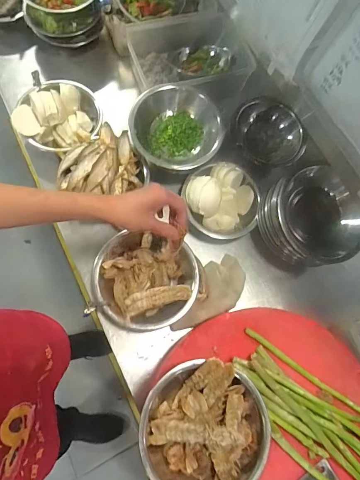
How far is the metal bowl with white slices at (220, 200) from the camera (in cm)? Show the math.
Edge pixels: (181, 195), (259, 195)
Physical size ≈ 18.2 cm
Apparent size = 259 - 181 = 78 px
Focal length ≈ 320 px
Depth = focal length · physical size / apparent size = 320 · 18.2 / 78 = 74.7 cm
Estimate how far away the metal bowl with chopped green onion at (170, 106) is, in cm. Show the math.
Edge pixels: (128, 128), (224, 128)
Physical size ≈ 22.6 cm
Apparent size = 224 - 128 = 96 px
Depth = focal length · physical size / apparent size = 320 · 22.6 / 96 = 75.3 cm
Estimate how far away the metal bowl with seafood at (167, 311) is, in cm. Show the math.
Edge pixels: (91, 280), (200, 280)
Physical size ≈ 23.1 cm
Apparent size = 200 - 91 = 109 px
Depth = focal length · physical size / apparent size = 320 · 23.1 / 109 = 67.8 cm
